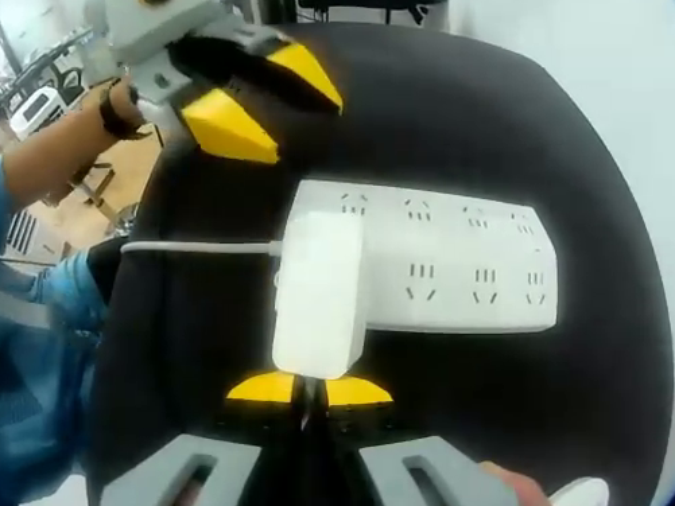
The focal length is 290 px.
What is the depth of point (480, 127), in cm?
27.2
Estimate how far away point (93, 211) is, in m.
1.224
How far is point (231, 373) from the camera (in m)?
0.170
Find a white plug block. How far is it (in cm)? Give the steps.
Position in the image: (317, 294)
Edges: (276, 292), (362, 296)
Size in pixels = sqrt((362 - 276)^2 + (296 - 292)^2) = 86 px
True size: about 3.5 cm
Depth = focal length * true size / size in pixels = 290 * 3.5 / 86 = 11.8 cm
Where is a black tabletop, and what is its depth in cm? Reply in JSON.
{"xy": [524, 120], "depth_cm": 28.3}
